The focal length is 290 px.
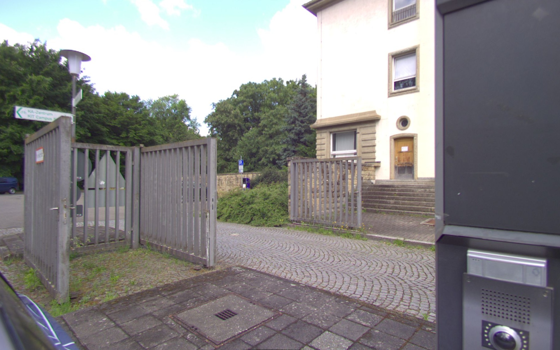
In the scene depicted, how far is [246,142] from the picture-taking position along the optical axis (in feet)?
135

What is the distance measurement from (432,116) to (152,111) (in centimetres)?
6579

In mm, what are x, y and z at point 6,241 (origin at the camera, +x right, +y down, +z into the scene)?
(-6070, 1482, 6568)

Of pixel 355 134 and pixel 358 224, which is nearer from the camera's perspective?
pixel 358 224

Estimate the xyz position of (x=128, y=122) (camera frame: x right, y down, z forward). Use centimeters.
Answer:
(-2479, -841, 4909)

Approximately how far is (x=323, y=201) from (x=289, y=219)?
177 centimetres

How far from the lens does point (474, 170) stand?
1260cm

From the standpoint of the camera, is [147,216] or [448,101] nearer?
[147,216]

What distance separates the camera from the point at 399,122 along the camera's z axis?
1478 centimetres

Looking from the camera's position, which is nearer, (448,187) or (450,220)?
(450,220)

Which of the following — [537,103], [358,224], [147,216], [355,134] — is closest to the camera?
[147,216]

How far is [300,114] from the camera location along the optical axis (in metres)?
26.6

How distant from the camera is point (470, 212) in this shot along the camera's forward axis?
9894mm

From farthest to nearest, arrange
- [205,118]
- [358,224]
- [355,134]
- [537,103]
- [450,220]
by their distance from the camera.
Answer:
[205,118]
[355,134]
[537,103]
[450,220]
[358,224]

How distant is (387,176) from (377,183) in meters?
0.62

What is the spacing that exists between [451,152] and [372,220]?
5854 mm

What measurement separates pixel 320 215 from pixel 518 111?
365 inches

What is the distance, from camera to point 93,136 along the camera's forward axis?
5006 cm

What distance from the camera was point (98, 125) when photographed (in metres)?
46.9

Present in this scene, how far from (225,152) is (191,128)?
22.6m

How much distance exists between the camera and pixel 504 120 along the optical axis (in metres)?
11.9

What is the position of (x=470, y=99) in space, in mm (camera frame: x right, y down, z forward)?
(8528, -3185, 12722)

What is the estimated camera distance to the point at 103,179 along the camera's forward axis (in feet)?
19.7
